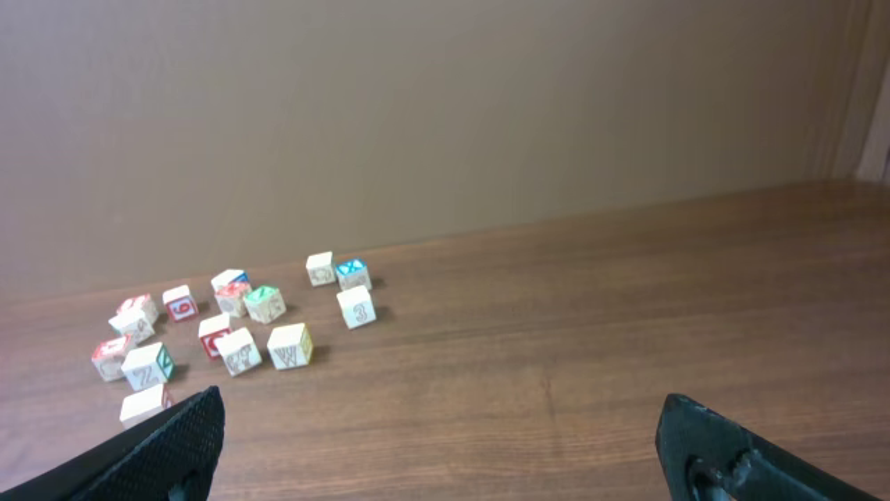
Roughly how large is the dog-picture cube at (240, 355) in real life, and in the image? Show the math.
Physical size ≈ 3.7 cm
Edges: (230, 334), (247, 369)
Size in pixels = sqrt((247 - 230)^2 + (369 - 334)^2) = 39 px
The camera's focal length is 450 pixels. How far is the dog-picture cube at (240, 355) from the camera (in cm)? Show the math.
Depth = focal length * physical size / size in pixels = 450 * 3.7 / 39 = 42.7 cm
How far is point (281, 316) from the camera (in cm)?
51.2
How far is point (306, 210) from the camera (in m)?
0.62
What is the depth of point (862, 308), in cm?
36.6
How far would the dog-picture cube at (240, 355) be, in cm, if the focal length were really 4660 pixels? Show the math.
Depth = focal length * physical size / size in pixels = 4660 * 3.7 / 39 = 442.1 cm
